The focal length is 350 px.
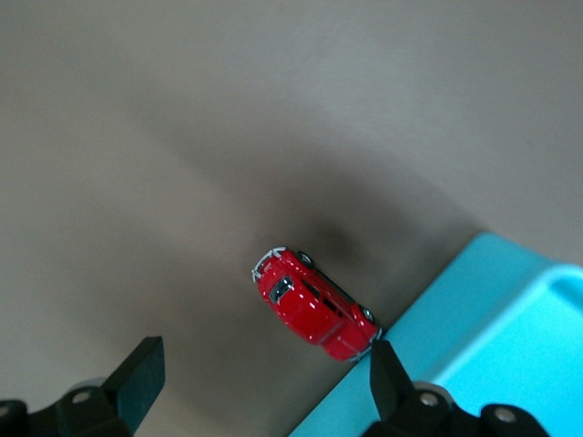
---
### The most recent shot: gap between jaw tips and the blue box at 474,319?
Distance from the fingertips to the blue box at 474,319: 12.0 cm.

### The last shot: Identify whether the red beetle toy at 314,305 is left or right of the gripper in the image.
Compared with the jaws, the red beetle toy at 314,305 is off to the right.

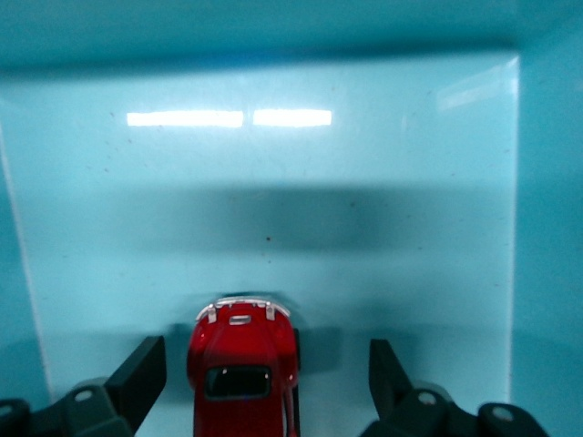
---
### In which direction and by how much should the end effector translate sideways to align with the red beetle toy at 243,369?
Relative to the jaws, the side-to-side position of the red beetle toy at 243,369 is 0.8 cm to the left.

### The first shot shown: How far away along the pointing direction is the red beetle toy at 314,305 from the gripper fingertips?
The approach depth from the fingertips to the red beetle toy at 314,305 is about 9.4 cm.

